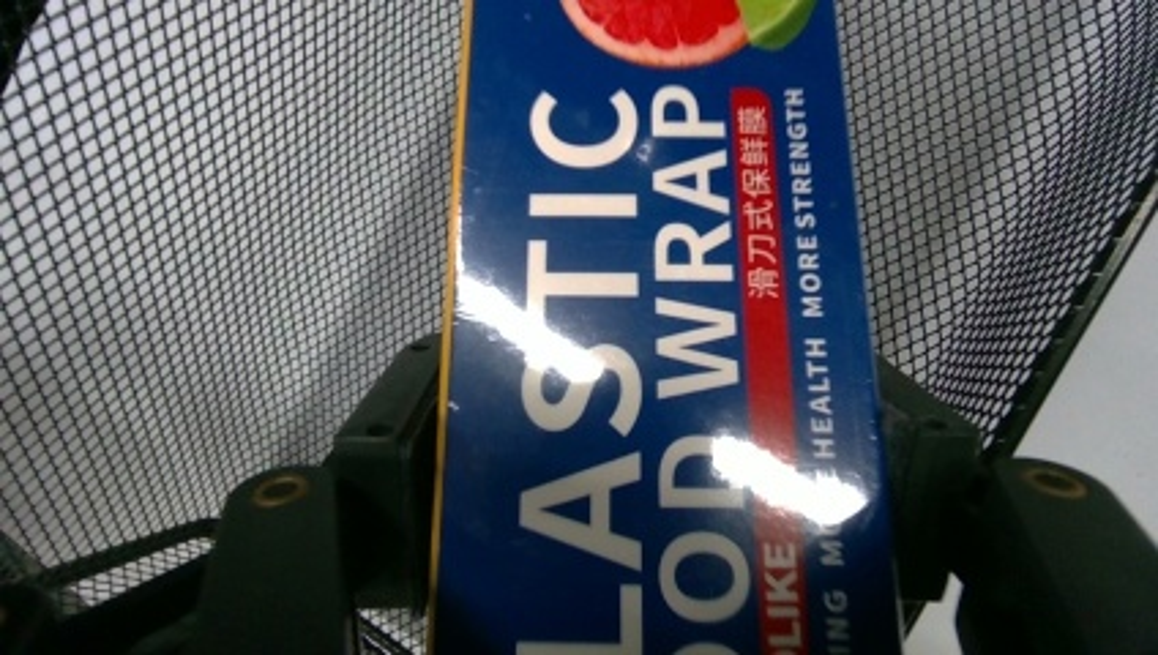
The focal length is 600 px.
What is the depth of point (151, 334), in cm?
22.6
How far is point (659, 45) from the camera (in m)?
0.073
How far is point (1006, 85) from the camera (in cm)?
15.7
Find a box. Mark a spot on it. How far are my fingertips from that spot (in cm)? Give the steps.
Where the fingertips would meet: pixel (625, 361), depth ~ 11.2 cm
Box: pixel (662, 525), depth ~ 5.9 cm
Ahead = object depth - fingertip depth = 5.9 - 11.2 = -5.3 cm
Right of the fingertips ~ 0.0 cm
Down from the fingertips ~ 1.3 cm
Straight-line distance = sqrt(ahead**2 + right**2 + down**2) = sqrt((-5.3)**2 + 0.0**2 + 1.3**2) = 5.5 cm
